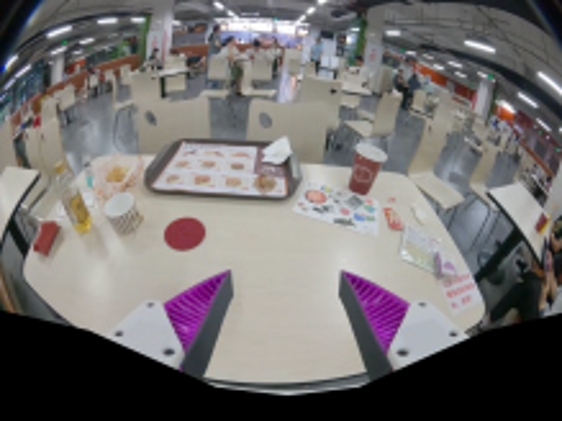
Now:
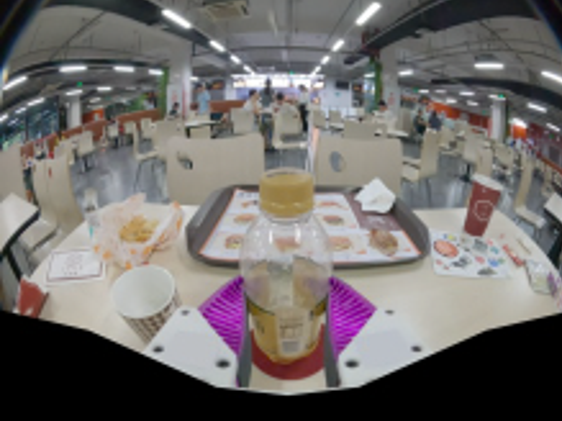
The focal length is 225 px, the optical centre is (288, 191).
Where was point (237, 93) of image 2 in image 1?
[218, 37]
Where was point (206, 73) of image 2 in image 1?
[189, 17]
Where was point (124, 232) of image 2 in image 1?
[109, 176]
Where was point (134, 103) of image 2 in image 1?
[115, 50]
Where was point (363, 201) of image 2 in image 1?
[267, 154]
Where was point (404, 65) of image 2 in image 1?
[392, 26]
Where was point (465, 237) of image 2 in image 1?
[344, 192]
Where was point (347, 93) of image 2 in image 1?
[332, 43]
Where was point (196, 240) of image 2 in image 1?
[150, 178]
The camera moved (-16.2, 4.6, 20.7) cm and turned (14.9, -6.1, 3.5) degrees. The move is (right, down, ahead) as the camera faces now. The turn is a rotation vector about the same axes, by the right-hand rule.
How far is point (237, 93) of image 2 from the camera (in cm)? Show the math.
Match in image 1: (218, 37)
Lens distortion: too large to triangulate
Depth by eye ~ 694.5 cm
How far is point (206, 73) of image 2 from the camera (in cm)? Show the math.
Match in image 1: (189, 17)
Lens distortion: too large to triangulate
Depth by eye ~ 663.2 cm
